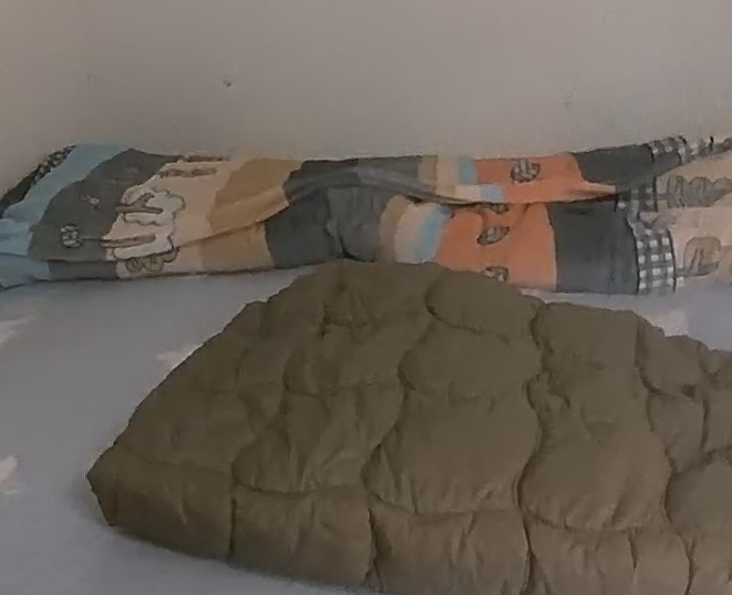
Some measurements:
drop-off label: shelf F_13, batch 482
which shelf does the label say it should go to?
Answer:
shelf F_13
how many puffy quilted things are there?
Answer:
there's just one.
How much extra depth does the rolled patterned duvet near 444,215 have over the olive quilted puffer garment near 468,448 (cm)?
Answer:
58.7 cm
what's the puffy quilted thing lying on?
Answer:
a pale blue-grey sheet
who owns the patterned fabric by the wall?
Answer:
can't tell from the photo
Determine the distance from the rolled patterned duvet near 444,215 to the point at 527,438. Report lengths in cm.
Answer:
62.0 cm
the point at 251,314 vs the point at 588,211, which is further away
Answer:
The point at 588,211
